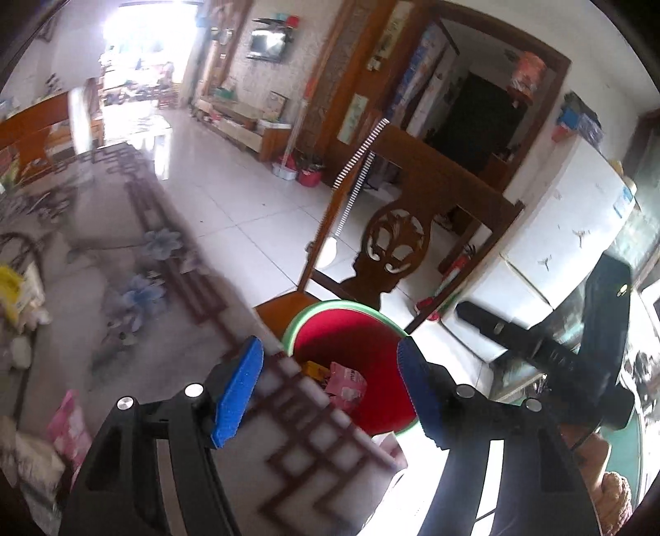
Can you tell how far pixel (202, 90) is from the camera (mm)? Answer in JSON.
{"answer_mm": 2871}
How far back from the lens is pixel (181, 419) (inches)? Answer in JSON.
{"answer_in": 2.2}
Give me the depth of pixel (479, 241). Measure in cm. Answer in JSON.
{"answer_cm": 164.0}
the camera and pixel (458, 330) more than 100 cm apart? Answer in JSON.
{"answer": true}
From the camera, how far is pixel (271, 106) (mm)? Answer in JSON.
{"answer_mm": 2352}
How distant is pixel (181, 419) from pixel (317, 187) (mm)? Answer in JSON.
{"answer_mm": 2365}
